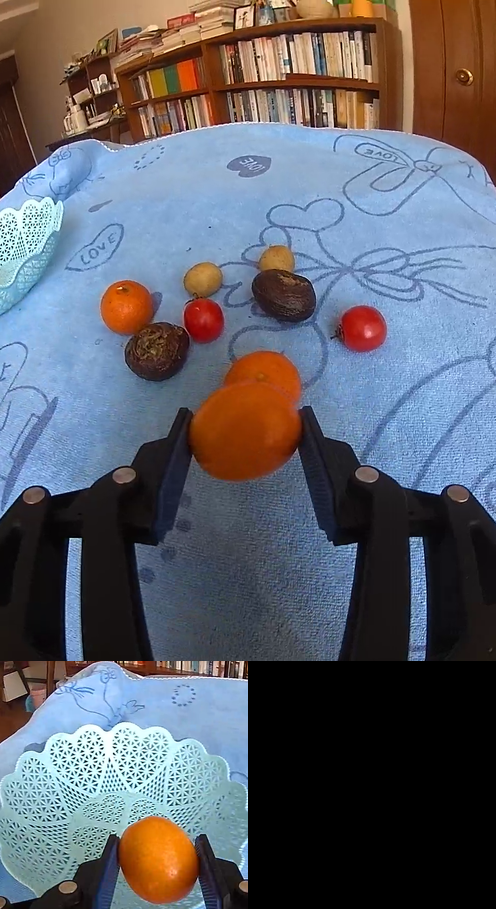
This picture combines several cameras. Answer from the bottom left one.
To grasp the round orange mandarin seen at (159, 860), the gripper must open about 3.5 centimeters.
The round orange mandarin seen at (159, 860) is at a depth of 9.9 centimeters.
